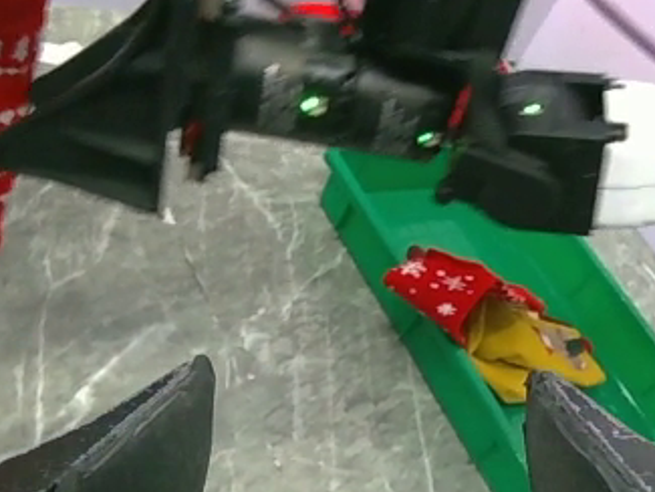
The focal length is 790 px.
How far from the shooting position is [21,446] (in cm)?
49.8

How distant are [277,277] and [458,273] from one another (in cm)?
15.8

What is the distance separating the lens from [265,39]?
0.369 meters

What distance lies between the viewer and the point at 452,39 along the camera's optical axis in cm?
34.9

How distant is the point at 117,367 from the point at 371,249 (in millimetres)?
243

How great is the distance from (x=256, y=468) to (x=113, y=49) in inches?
12.09

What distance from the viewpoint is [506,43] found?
353 millimetres

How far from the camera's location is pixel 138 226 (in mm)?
655

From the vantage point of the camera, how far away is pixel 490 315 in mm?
674

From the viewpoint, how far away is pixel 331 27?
0.384m

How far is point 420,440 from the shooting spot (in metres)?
0.615

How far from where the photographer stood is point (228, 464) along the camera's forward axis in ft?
1.775

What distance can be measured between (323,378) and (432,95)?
1.008 ft

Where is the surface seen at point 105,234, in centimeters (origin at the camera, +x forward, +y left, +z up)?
(63.8, 17.2, 0.8)

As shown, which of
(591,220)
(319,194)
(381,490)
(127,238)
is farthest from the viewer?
(319,194)

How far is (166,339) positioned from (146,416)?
0.487 meters

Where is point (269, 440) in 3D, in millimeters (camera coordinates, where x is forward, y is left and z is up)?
(565, 41, -140)

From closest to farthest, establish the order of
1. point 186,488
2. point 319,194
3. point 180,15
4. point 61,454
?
point 61,454 → point 186,488 → point 180,15 → point 319,194

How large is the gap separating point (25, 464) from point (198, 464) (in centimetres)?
4.7

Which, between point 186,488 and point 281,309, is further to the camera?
point 281,309

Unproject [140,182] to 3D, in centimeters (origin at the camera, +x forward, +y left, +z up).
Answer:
(36.5, 8.3, 2.8)

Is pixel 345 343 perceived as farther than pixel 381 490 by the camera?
Yes
